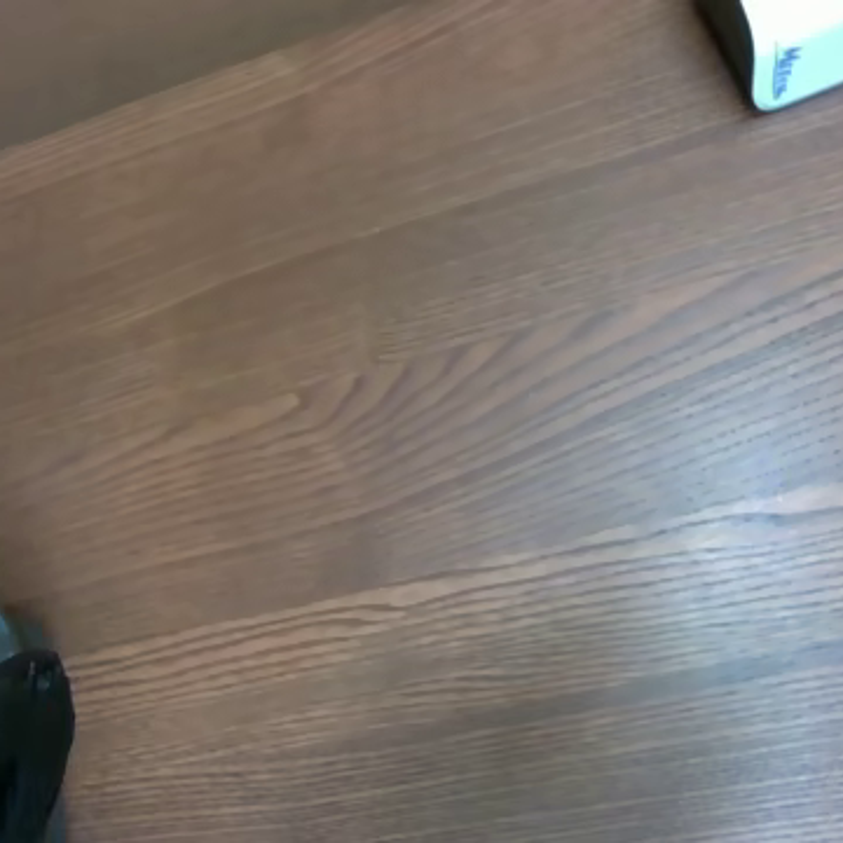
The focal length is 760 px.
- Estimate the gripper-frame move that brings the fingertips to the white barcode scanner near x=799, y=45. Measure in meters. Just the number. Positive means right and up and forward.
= [+0.176, +0.076, +0.366]
